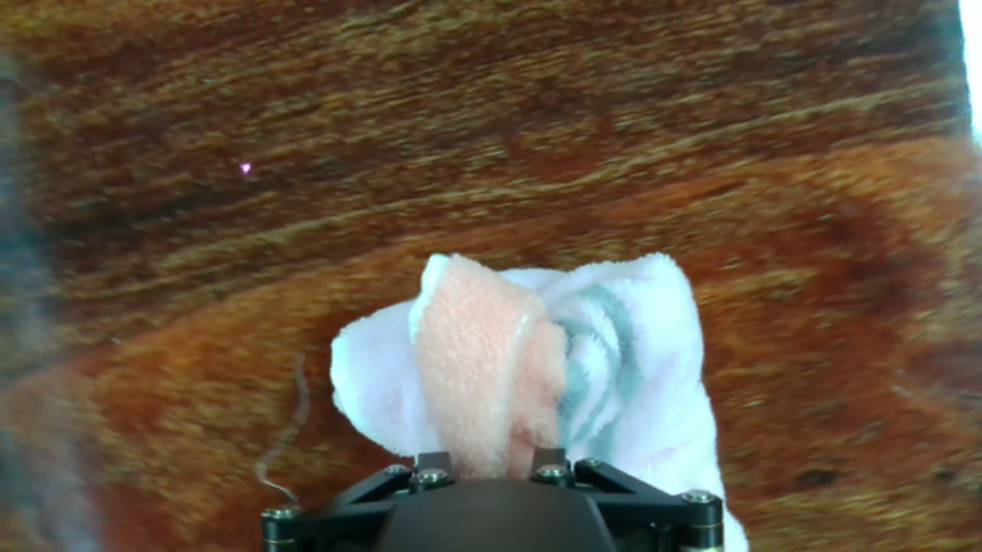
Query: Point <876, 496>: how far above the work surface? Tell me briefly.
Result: Its height is 0.0cm.
